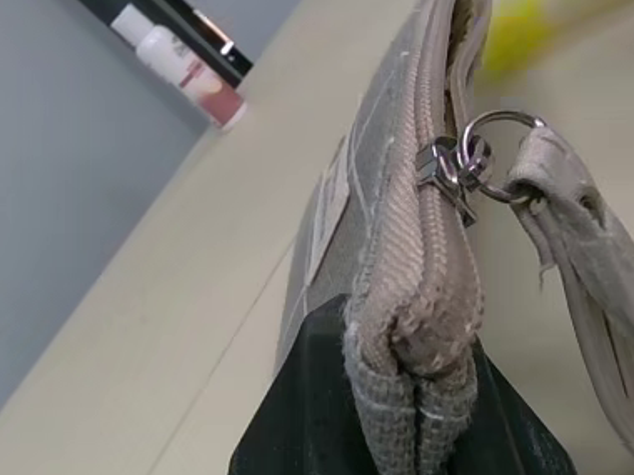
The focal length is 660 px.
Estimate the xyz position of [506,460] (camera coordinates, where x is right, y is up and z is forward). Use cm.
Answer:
(1.8, -2.1, 6.1)

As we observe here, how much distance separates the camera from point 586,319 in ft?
0.32

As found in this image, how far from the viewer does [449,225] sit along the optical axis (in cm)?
7.3

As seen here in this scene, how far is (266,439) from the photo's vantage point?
66mm

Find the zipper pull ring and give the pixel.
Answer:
(472, 162)

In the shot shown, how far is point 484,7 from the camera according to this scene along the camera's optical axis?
13.1 centimetres

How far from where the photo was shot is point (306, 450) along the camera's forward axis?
62 mm

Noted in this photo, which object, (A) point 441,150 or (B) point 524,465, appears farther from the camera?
(A) point 441,150

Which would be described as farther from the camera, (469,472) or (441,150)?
(441,150)

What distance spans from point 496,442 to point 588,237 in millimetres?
34

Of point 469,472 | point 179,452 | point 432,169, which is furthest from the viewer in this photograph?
point 179,452

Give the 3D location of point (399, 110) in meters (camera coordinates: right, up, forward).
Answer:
(0.012, 0.019, 0.098)

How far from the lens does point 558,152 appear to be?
8.1 centimetres

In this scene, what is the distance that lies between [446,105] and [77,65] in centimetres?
79.6

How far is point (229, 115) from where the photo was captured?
23.66 inches

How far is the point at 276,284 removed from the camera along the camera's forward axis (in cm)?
29.4

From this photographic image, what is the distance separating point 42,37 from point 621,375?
0.83m
